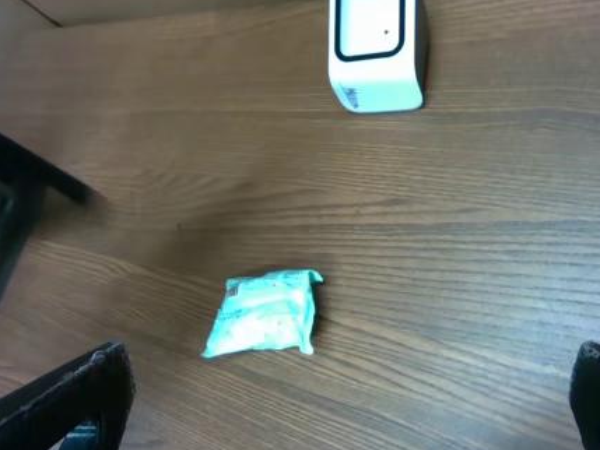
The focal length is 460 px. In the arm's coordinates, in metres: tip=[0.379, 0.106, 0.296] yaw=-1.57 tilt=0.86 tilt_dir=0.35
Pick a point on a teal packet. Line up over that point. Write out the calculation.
Teal packet: at (265, 315)
Spot straight below the gripper: (494, 372)
Error right in the picture ≈ -0.198 m
Error up in the picture ≈ 0.049 m
Picture right, in the arm's axes = (cos(yaw), sin(yaw)) = (cos(-1.57), sin(-1.57)) = (0.001, -1.000)
Picture up, in the arm's axes = (-sin(yaw), cos(yaw)) = (1.000, 0.001)
Move = error right × picture right + error up × picture up = -0.198 × (0.001, -1.000) + 0.049 × (1.000, 0.001) = (0.049, 0.198) m
New position = tip + move = (0.379, 0.106) + (0.049, 0.198) = (0.428, 0.304) m
Length of the move = √(0.049² + 0.198²) = 0.204 m
Lined up before moving (within 0.02 m)? 0.204 ≥ 0.02, so no
